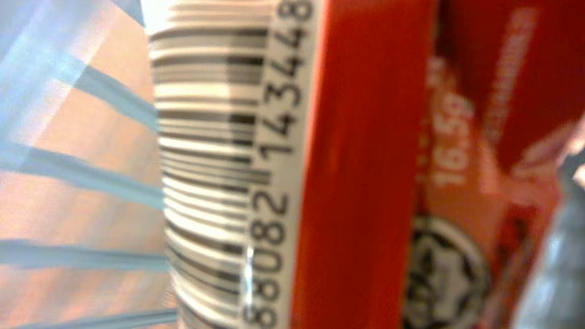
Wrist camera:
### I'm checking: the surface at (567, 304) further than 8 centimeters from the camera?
yes

